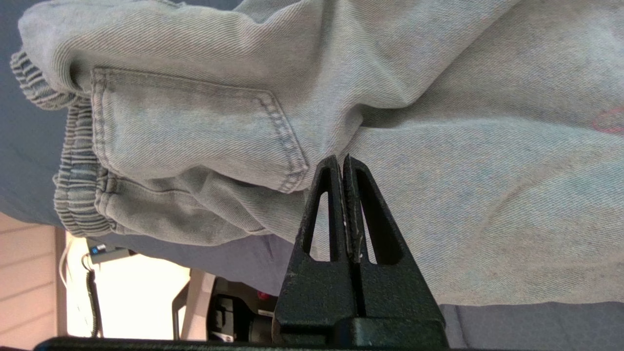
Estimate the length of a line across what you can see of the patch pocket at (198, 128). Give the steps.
Physical size ≈ 6.3 cm
Edges: (195, 167), (203, 82)
Size in pixels = √((203 − 195)² + (167 − 82)²) = 85 px
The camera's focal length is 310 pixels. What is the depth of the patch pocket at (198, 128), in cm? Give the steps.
Depth = focal length × physical size ÷ size in pixels = 310 × 6.3 ÷ 85 = 23.0 cm
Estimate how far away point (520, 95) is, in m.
0.184
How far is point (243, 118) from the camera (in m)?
0.222
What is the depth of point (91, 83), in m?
0.232
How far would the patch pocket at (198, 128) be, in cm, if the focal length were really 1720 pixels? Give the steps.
Depth = focal length × physical size ÷ size in pixels = 1720 × 6.3 ÷ 85 = 127.5 cm
